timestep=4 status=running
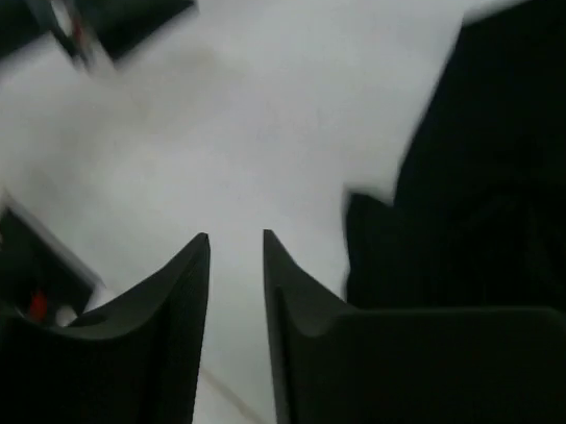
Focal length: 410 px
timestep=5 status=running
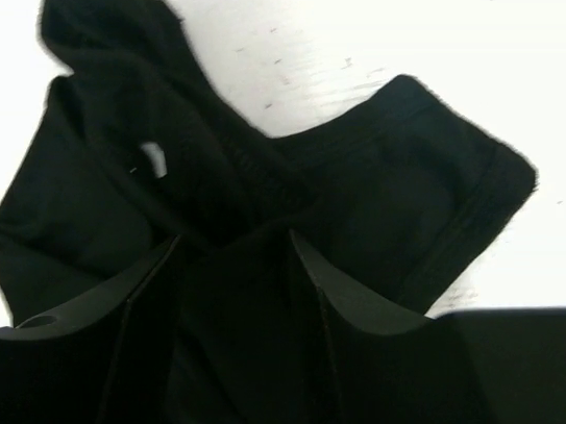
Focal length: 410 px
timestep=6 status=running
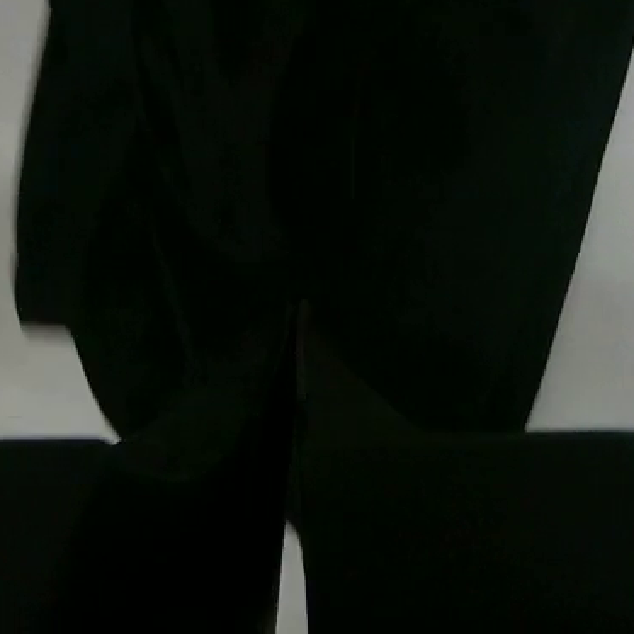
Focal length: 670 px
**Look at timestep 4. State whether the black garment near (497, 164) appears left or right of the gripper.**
right

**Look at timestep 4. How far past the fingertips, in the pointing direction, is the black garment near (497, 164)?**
3.4 inches

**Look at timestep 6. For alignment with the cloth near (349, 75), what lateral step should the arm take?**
0.7 inches to the right

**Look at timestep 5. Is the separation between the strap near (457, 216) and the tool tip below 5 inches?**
yes

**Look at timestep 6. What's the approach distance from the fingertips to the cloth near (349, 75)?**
5.0 inches

